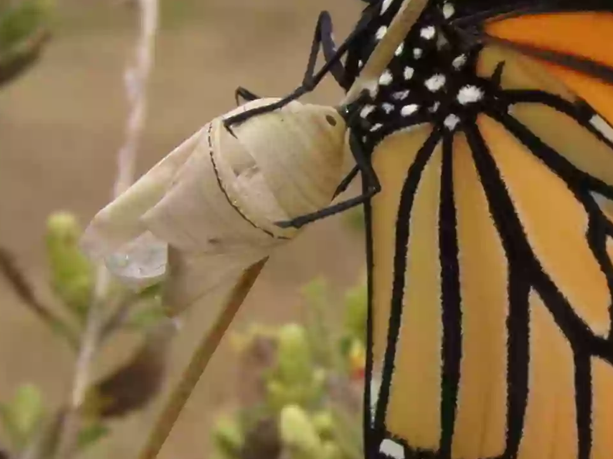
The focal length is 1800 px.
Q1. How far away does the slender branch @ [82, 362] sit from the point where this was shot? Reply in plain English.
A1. Measured from the camera, the slender branch @ [82, 362] is 17.3 centimeters away.

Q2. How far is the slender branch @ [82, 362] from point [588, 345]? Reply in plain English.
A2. Straight-line distance, the slender branch @ [82, 362] to point [588, 345]: 6.6 centimeters.

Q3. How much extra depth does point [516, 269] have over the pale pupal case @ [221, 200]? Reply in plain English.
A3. Taking the pale pupal case @ [221, 200] as the reference, point [516, 269] is farther away by 8.9 centimeters.

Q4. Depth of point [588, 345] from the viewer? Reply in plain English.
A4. The camera sees point [588, 345] at a depth of 21.6 centimeters.

